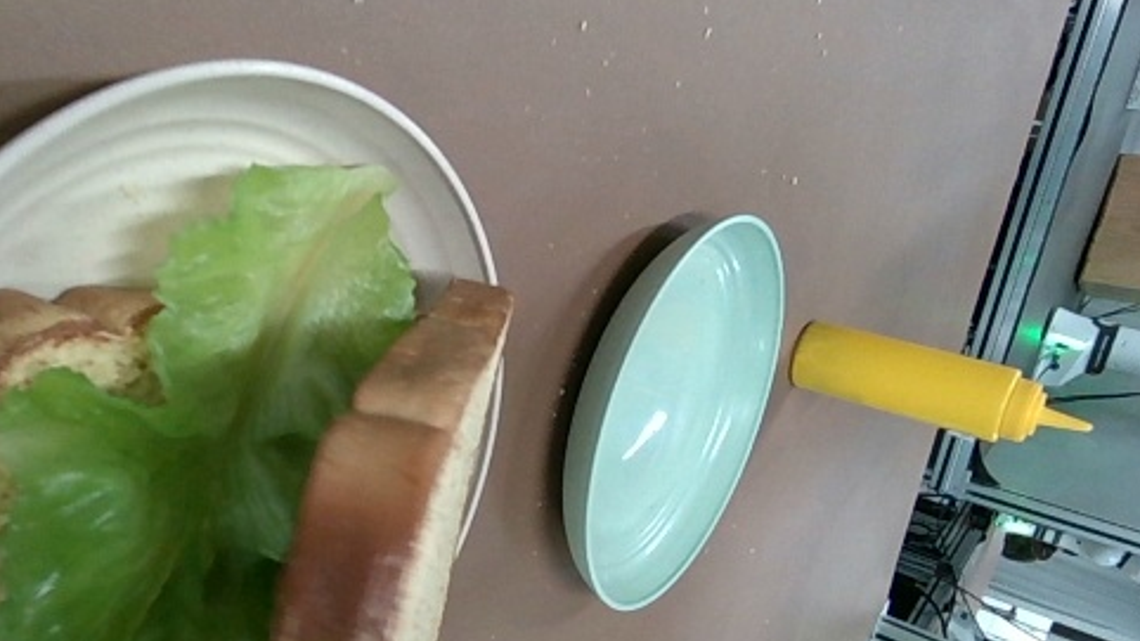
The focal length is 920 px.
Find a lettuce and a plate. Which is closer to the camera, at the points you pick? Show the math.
Lettuce: pixel (143, 547), depth ~ 19.0 cm
Plate: pixel (677, 381), depth ~ 47.3 cm
Depths: 19.0 < 47.3
Closer to the camera: lettuce
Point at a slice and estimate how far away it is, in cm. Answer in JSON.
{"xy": [393, 464], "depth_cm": 13.4}
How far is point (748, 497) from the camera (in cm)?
66.9
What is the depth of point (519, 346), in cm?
35.3
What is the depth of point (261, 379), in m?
0.206
